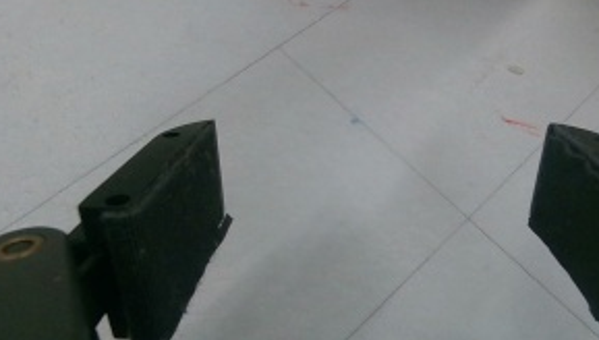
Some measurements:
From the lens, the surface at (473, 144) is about 150 millimeters away.
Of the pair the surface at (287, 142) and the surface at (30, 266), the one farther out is the surface at (287, 142).
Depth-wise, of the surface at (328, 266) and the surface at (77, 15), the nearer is the surface at (328, 266).
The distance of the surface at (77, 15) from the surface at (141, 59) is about 36 millimeters.
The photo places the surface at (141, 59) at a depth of 175 millimeters.
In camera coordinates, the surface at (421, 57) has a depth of 169 millimeters.
